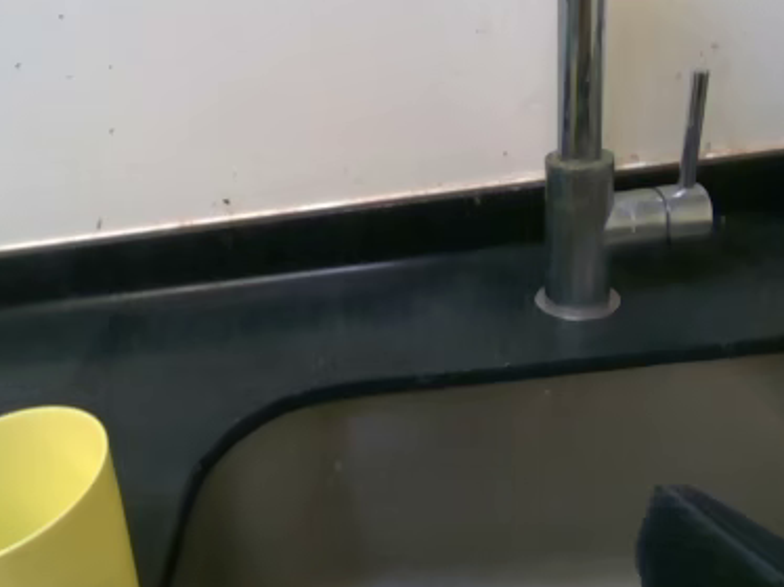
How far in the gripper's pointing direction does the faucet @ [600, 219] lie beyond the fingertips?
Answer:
Roughly 273 millimetres.
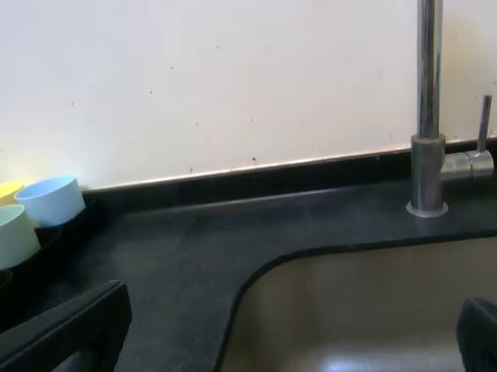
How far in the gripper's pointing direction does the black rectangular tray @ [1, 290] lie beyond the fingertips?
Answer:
Roughly 177 millimetres.
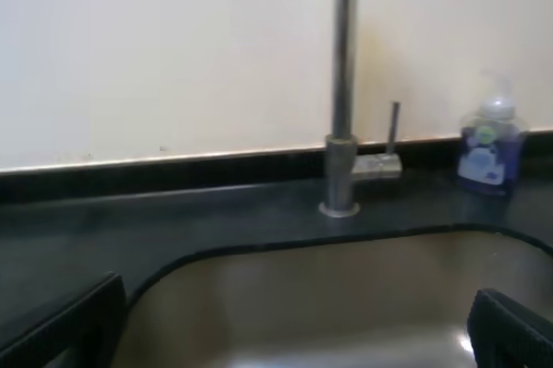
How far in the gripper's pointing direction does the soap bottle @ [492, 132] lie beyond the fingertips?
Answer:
Roughly 341 millimetres.
